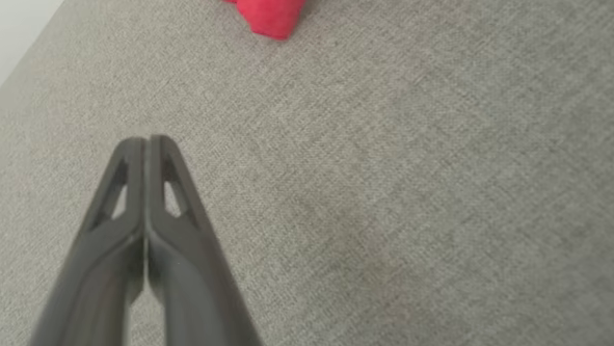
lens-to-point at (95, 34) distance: 27.1 cm
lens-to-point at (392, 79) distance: 15.5 cm
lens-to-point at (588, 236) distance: 12.5 cm
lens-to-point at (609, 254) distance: 12.3 cm
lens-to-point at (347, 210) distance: 15.1 cm
